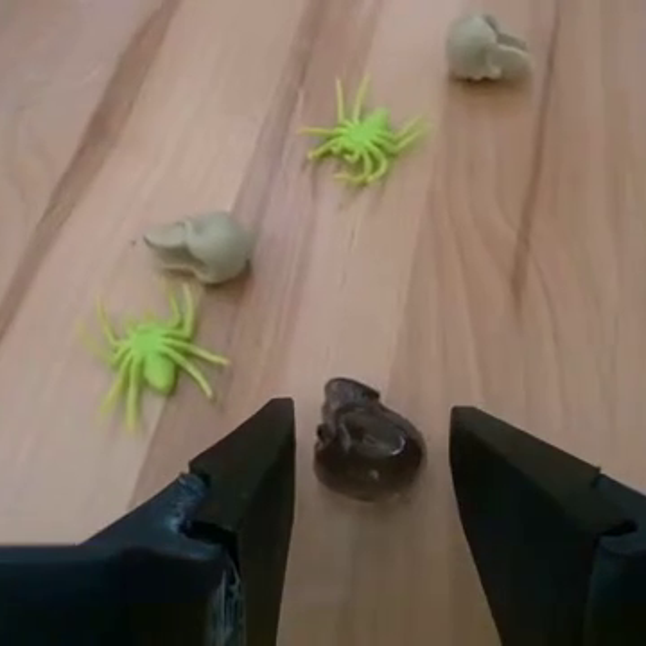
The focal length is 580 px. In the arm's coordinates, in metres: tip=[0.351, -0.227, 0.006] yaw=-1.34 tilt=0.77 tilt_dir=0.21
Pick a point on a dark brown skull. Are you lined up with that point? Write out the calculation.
Dark brown skull: pixel (368, 440)
Spot straight below the gripper: (363, 429)
Gap right in the picture ~ 0.001 m
Gap up in the picture ~ -0.002 m
Picture right, in the arm's axes = (cos(yaw), sin(yaw)) = (cos(-1.34), sin(-1.34)) = (0.229, -0.973)
Picture up, in the arm's axes = (-sin(yaw), cos(yaw)) = (0.973, 0.229)
Move = gap right * picture right + gap up * picture up = 0.001 * (0.229, -0.973) + (-0.002) * (0.973, 0.229) = (-0.002, -0.001) m
Target = tip + move = (0.351, -0.227) + (-0.002, -0.001) = (0.349, -0.228) m
Distance to move = sqrt((-0.002)**2 + (-0.001)**2) = 0.002 m
Lined up (within 0.02 m)? 0.002 < 0.02, so yes
